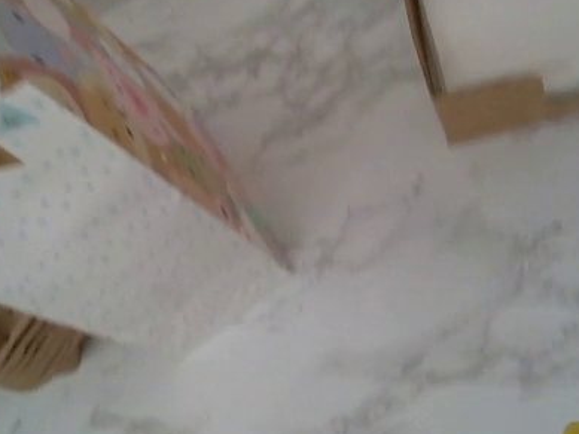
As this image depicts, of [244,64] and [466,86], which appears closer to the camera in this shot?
[466,86]

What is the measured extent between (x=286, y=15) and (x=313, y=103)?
10.4 centimetres

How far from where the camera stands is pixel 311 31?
1.640 ft

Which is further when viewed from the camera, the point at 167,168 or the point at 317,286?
the point at 317,286

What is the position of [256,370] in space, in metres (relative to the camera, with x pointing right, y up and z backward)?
(-0.023, -0.106, -0.401)

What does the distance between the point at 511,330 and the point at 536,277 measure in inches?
1.38

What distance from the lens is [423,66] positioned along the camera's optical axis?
1.217 feet

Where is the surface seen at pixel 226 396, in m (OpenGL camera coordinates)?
(-0.044, -0.124, -0.403)

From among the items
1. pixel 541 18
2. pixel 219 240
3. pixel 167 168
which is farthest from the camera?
pixel 541 18

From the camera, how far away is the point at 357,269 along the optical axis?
39.8 cm

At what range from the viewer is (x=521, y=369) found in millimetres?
332

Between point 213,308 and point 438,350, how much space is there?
0.492 ft

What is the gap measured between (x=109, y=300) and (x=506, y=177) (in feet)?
0.844

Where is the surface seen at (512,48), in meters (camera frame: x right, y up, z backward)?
(0.141, 0.107, -0.376)

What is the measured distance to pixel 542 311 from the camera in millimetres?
339

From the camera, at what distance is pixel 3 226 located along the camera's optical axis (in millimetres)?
262

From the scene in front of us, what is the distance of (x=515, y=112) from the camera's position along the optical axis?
1.208 feet

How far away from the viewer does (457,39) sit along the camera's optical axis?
0.394 meters

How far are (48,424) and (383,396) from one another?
27.7 cm

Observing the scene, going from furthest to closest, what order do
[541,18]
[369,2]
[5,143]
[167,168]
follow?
[369,2], [541,18], [167,168], [5,143]

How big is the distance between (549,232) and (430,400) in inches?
4.82

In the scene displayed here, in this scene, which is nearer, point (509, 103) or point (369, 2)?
point (509, 103)

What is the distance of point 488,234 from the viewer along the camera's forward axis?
369mm
